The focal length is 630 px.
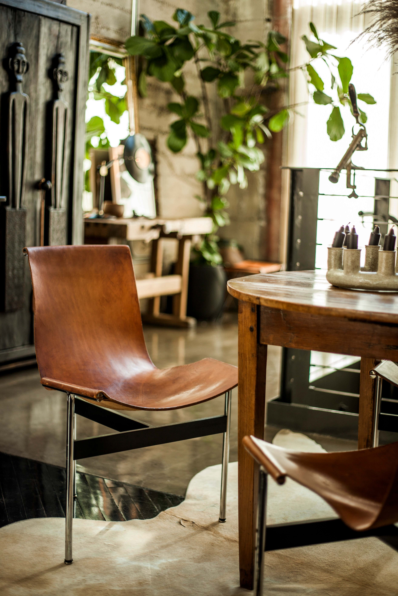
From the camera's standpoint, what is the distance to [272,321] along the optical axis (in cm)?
150

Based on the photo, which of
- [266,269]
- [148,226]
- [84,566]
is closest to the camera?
[84,566]

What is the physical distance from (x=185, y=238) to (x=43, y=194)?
1785 mm

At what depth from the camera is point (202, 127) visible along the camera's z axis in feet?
17.2

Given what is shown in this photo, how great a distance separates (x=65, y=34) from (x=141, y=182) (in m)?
1.43

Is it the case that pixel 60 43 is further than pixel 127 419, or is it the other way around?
pixel 60 43

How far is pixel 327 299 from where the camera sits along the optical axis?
1429 mm

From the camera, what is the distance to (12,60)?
11.1 feet

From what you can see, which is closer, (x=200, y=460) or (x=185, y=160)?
(x=200, y=460)

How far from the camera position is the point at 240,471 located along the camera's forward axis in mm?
1619

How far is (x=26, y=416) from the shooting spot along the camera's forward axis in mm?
2996

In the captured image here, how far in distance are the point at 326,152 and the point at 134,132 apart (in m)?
1.79

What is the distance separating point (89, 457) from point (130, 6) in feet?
14.0

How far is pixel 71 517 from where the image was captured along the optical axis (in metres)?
1.68

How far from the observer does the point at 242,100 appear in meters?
5.61

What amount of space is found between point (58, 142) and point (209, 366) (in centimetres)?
217

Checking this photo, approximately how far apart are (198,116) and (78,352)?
4471mm

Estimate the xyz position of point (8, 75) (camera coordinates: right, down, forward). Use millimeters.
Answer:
(-1026, -1198, 3400)

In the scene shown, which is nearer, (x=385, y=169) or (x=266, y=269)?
(x=385, y=169)

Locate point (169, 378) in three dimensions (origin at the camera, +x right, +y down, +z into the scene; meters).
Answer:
(-0.10, 0.26, 2.05)

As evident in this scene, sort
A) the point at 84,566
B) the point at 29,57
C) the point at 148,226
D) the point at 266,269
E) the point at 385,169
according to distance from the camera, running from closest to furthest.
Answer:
the point at 84,566, the point at 385,169, the point at 29,57, the point at 148,226, the point at 266,269

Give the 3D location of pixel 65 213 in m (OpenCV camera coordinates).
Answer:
(-0.81, -0.52, 3.83)

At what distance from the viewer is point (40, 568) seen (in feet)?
5.50
